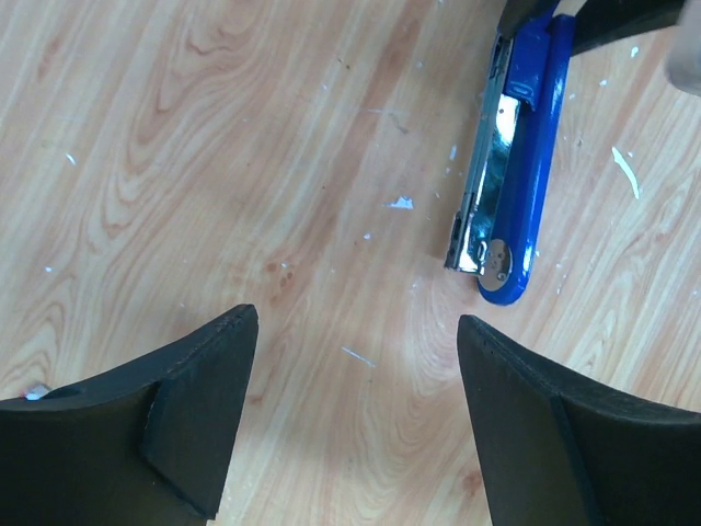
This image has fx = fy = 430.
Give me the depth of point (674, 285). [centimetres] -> 25.9 cm.
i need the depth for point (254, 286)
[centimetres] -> 24.9 cm.
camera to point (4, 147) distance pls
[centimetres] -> 24.0 cm.
